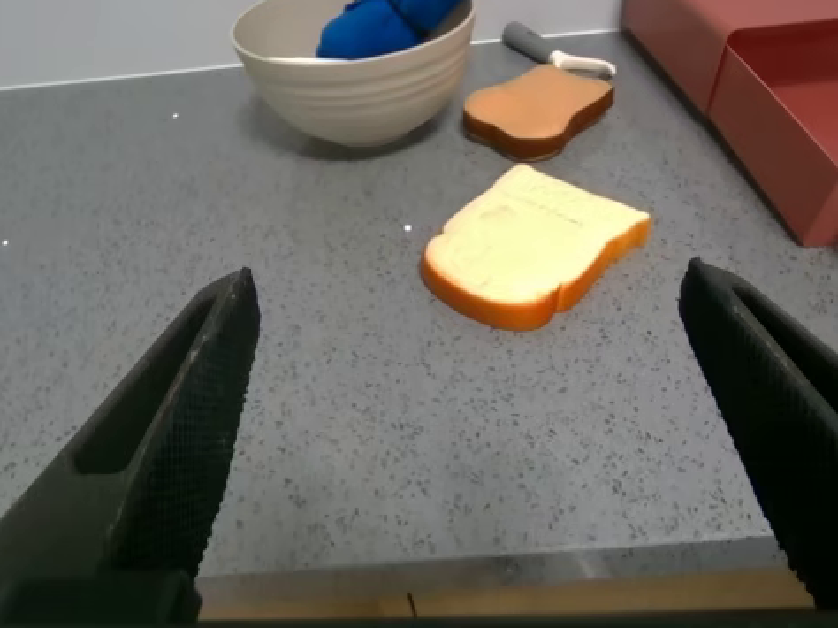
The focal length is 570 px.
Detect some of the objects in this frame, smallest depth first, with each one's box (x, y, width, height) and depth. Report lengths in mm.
- white bread slice: [421, 165, 230, 166]; 360 mm
- brown bread slice: [463, 65, 150, 96]; 469 mm
- knife with gray handle: [502, 21, 115, 57]; 606 mm

